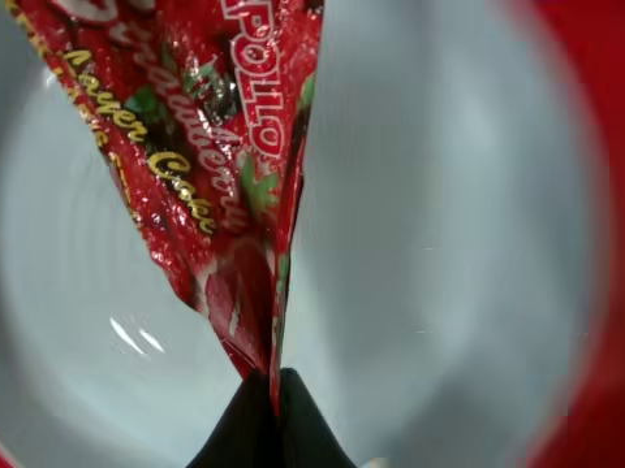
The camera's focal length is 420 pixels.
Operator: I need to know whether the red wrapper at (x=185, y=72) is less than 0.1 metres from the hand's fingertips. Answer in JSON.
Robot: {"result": true}
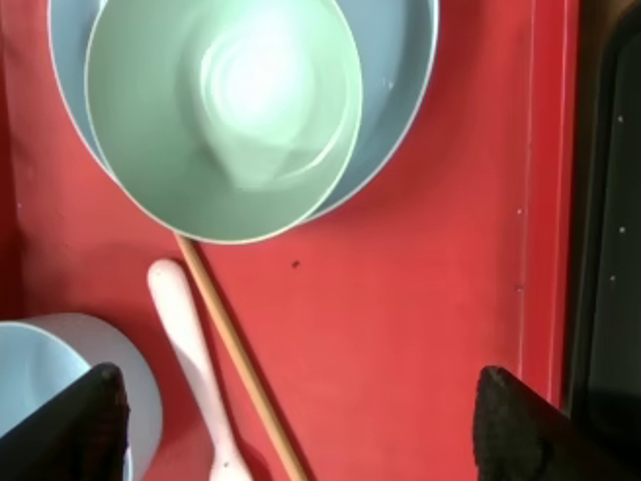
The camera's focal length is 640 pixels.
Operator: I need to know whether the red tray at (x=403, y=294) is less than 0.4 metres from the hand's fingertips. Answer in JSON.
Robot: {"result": true}
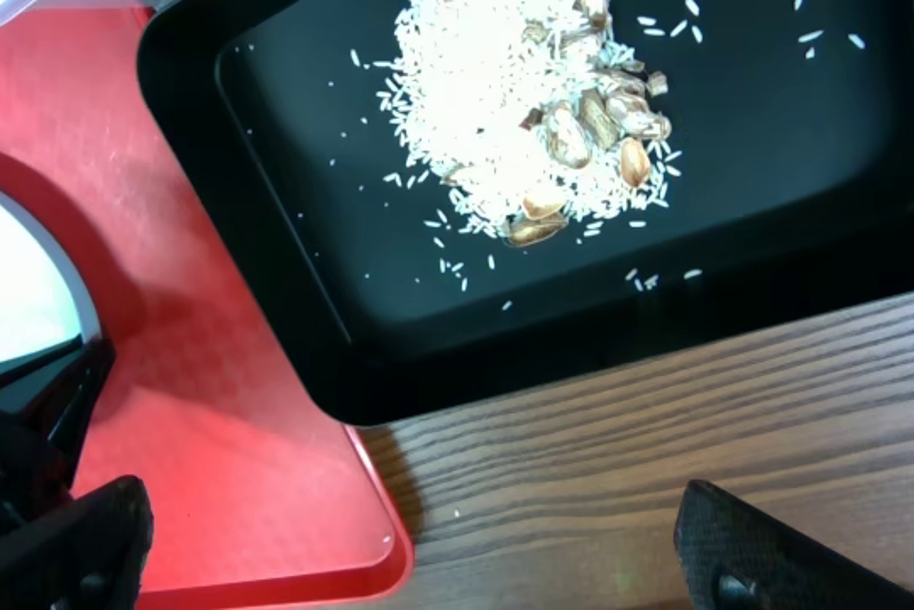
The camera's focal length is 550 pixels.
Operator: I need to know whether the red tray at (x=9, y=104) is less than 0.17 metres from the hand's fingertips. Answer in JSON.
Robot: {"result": false}
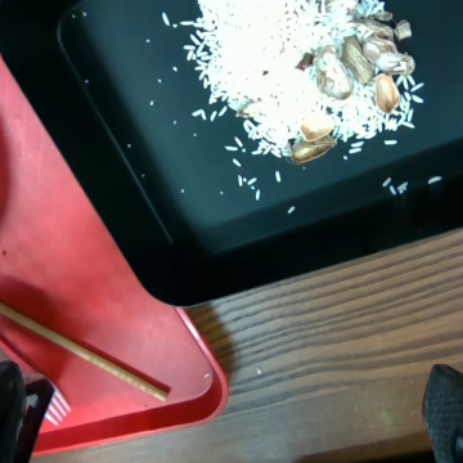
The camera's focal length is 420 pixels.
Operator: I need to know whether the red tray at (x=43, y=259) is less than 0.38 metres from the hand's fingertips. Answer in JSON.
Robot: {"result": true}
